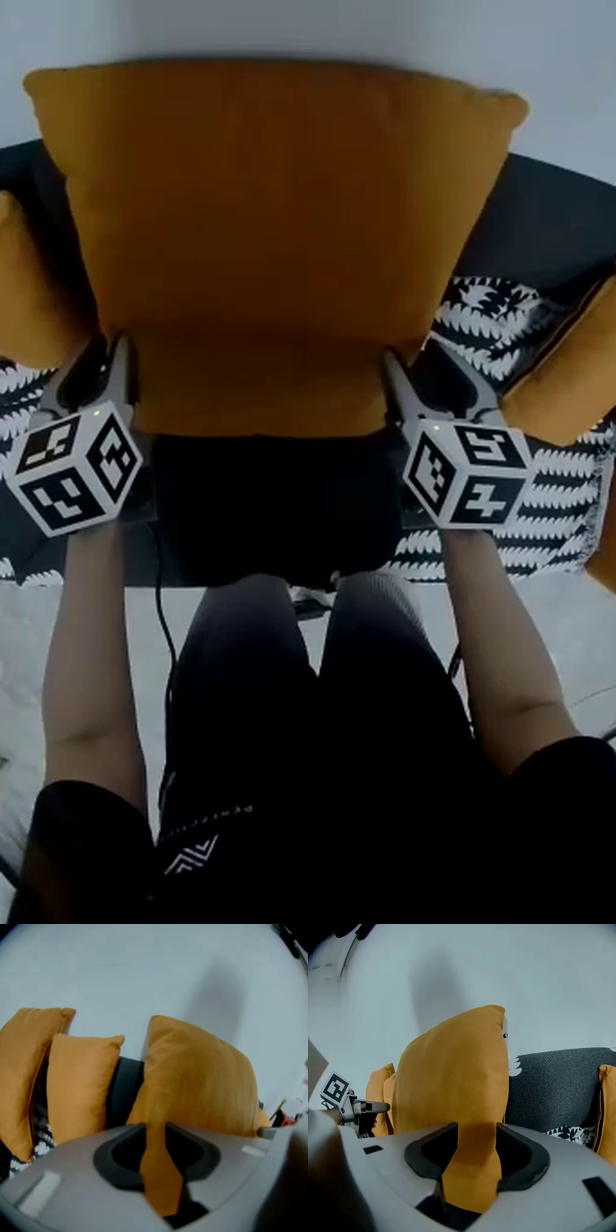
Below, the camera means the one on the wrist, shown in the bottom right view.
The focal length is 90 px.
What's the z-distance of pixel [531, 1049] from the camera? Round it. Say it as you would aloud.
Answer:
twenty-one centimetres
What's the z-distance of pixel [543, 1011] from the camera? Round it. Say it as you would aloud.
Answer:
fifteen centimetres
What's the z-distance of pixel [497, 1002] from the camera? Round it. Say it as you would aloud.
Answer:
nineteen centimetres
